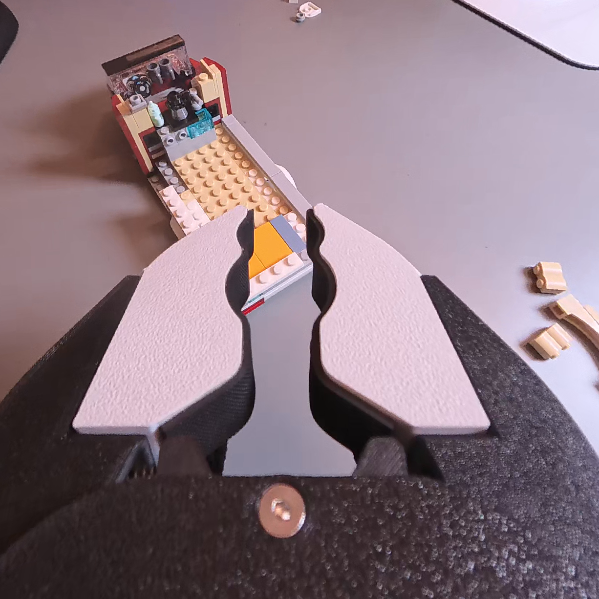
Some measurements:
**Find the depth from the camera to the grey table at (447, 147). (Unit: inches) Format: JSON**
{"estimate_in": 10.0}

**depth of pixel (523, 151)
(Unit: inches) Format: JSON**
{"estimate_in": 9.9}

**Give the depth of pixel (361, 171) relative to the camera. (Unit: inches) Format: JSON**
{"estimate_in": 9.7}

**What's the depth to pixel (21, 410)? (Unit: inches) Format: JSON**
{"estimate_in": 2.6}

